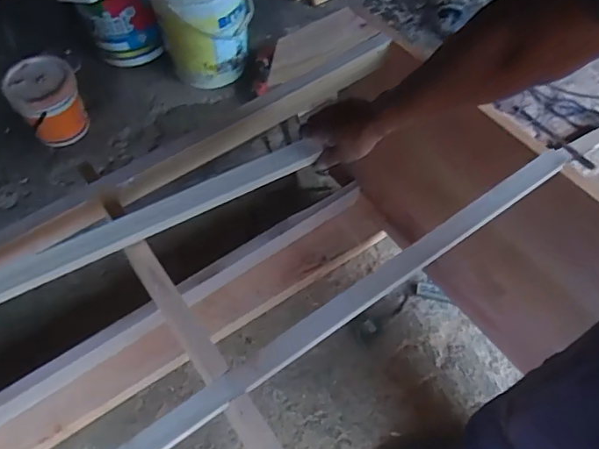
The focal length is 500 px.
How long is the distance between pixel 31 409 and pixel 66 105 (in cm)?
83.1

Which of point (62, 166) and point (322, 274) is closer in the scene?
point (322, 274)

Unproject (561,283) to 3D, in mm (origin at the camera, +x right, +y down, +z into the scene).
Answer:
(467, 107, 908)

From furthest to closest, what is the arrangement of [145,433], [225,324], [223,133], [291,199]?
[291,199] > [225,324] > [223,133] > [145,433]

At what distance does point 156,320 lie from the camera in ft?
3.671

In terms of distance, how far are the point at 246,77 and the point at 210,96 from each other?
0.440 ft

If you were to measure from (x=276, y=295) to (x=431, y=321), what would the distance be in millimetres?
403

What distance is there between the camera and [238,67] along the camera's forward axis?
1683 mm

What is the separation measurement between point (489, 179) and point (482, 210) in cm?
14.9

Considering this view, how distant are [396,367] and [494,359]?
0.787 ft

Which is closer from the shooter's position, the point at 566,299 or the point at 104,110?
the point at 566,299

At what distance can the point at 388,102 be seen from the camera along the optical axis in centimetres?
63.2

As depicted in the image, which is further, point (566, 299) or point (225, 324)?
point (225, 324)

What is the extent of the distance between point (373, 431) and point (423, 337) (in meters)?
0.273

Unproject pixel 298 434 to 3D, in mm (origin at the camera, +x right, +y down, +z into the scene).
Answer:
(-3, 481, 1115)

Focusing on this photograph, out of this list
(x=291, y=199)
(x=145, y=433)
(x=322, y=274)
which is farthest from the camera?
(x=291, y=199)

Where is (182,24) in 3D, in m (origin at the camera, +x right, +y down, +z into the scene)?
(-0.338, -0.572, 1.436)

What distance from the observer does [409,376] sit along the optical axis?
119.8 centimetres

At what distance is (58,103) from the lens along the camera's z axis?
54.19 inches

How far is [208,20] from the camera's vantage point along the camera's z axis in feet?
4.845

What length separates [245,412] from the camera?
58.3 centimetres

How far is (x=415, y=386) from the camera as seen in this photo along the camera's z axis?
118.2cm

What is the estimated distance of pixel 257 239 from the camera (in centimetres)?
119.6
